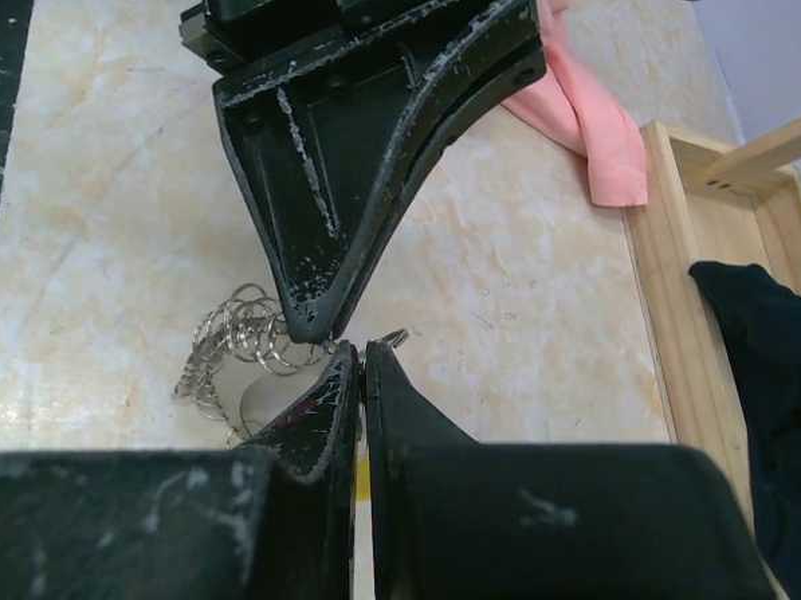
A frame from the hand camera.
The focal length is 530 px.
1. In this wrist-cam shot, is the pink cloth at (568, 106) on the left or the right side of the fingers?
right
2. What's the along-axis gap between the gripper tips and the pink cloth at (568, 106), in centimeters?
31.6
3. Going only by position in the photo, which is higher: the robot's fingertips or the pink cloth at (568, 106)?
the pink cloth at (568, 106)
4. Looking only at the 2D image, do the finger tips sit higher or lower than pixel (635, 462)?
higher
